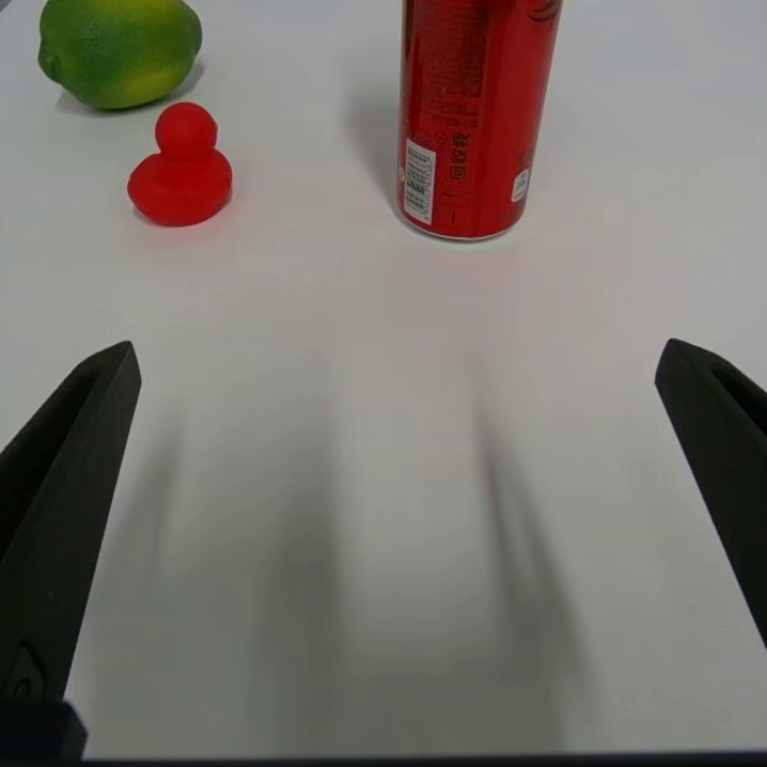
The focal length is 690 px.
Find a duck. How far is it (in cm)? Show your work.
Position in the image: (178, 170)
Edges: (161, 225), (213, 119)
Apparent span = √((213 - 161)² + (225 - 119)²) = 118 px
True span ≈ 5.1 cm
Distance from the camera = focal length × true span / apparent span = 690 × 5.1 / 118 = 29.8 cm
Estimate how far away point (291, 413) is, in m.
0.235
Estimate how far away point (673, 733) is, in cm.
16.4
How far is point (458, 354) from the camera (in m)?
0.252
